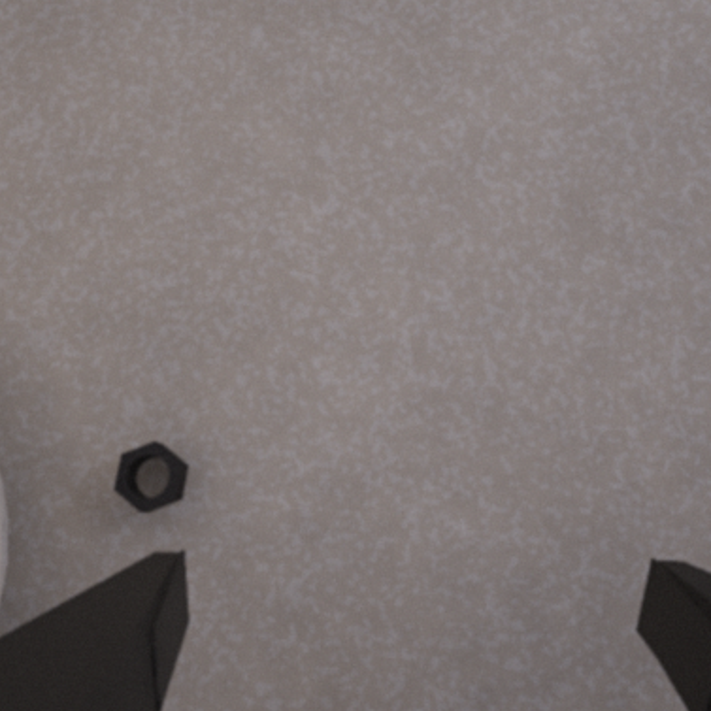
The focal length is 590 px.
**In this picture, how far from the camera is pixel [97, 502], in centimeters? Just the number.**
15.2

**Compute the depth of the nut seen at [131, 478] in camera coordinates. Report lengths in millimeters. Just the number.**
149

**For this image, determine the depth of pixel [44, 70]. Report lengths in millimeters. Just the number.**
184

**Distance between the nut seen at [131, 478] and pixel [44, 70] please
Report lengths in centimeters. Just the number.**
13.1

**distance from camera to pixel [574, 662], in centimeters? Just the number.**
14.8

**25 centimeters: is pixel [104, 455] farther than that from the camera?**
no

